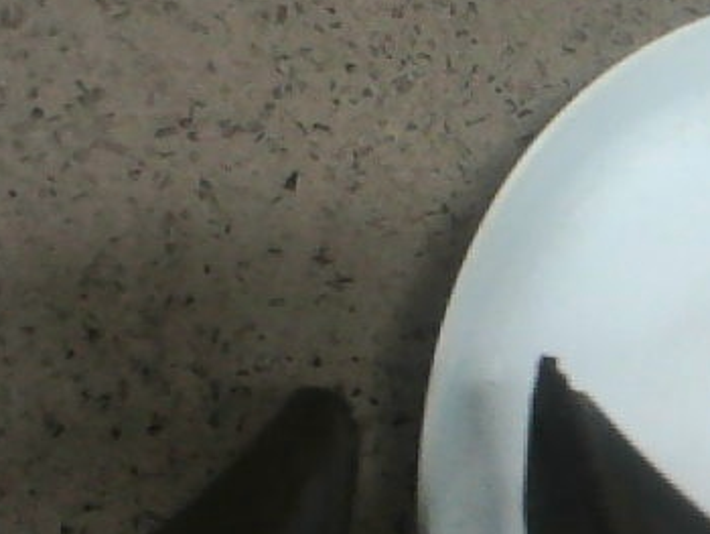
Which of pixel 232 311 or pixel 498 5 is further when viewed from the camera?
pixel 498 5

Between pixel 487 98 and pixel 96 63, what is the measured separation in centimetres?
6.5

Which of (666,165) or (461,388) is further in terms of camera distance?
(666,165)

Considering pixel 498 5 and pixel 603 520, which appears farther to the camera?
pixel 498 5

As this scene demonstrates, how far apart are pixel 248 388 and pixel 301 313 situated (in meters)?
0.014

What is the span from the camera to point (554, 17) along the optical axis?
181mm

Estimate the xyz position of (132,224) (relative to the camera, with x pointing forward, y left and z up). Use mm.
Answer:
(153, 33, 6)

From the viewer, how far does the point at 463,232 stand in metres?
0.162

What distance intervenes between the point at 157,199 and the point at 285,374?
0.033 m

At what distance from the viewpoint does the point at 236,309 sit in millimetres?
151

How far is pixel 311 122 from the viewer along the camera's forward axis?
6.47 inches

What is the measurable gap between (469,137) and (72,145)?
64 mm

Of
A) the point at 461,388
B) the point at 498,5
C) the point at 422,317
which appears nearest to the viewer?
the point at 461,388

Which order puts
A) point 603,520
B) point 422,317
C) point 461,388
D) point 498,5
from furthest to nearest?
point 498,5
point 422,317
point 461,388
point 603,520

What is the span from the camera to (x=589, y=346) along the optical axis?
0.153 metres

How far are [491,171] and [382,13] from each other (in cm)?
3.5

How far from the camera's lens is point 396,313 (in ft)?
0.507

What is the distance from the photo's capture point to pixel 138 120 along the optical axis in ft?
0.523

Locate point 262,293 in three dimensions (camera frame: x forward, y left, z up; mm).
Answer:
(152, 14, -4)

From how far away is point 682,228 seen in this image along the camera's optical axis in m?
0.163

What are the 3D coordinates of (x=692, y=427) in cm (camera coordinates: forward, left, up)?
(15.3, -5.3, -2.5)

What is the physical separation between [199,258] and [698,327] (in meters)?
0.080

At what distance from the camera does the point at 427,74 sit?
0.172 m
